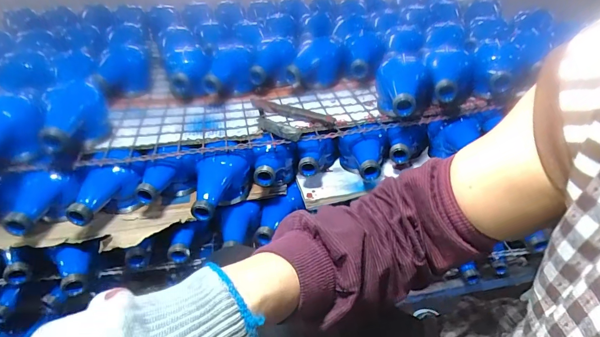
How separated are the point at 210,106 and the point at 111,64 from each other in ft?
0.815

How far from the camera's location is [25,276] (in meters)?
0.527

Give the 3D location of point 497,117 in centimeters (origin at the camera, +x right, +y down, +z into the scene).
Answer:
(32.0, -8.3, 60.3)

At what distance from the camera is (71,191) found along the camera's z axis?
1.758 feet

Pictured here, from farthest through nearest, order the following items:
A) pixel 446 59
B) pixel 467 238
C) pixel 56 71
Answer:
pixel 56 71 → pixel 446 59 → pixel 467 238

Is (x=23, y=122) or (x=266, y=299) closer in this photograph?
(x=266, y=299)

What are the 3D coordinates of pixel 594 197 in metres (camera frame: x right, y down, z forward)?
(0.155, 0.015, 0.196)

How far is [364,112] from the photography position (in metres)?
0.624

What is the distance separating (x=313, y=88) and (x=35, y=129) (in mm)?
450

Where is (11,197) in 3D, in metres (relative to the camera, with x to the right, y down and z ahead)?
(-0.413, 0.042, 0.533)

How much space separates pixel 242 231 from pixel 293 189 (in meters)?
0.111

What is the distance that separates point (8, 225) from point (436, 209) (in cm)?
50.2

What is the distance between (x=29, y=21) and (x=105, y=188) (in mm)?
573

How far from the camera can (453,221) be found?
29.2cm

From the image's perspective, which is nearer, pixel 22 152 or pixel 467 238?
pixel 467 238

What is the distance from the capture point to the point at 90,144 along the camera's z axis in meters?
0.550

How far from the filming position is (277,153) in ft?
1.926

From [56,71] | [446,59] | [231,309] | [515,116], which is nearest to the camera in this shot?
[231,309]

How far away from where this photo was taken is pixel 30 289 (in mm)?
593

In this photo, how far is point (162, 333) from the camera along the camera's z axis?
7.60 inches

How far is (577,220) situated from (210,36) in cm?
76.4

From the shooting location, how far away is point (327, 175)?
63.6 cm

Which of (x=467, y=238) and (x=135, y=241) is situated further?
(x=135, y=241)
